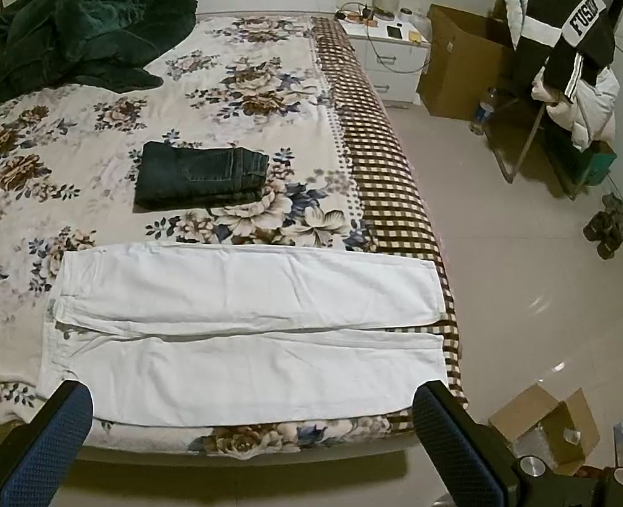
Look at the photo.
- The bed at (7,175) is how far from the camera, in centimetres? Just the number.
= 89.1
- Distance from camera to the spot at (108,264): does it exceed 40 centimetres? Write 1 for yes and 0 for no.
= 1
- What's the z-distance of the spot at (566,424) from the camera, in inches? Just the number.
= 38.4
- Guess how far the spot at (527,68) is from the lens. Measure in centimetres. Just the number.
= 148.3
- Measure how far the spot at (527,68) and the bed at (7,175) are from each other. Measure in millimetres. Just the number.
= 2155
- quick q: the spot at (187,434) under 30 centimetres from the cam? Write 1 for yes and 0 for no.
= 0
